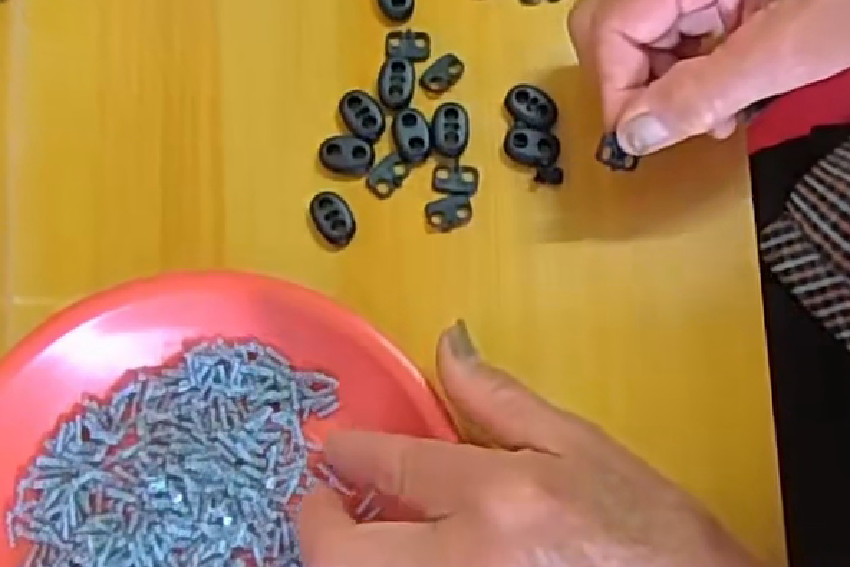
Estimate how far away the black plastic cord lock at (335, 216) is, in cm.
35.6
